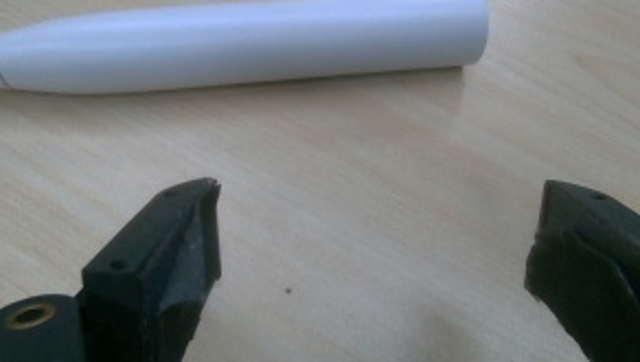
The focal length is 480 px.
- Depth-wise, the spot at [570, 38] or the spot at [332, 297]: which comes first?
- The spot at [332, 297].
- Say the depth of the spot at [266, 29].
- 14.3 cm.
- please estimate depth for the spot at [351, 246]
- 13.8 cm.
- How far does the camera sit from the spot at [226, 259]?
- 13.4 cm.
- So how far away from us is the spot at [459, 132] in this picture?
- 16.0 cm.
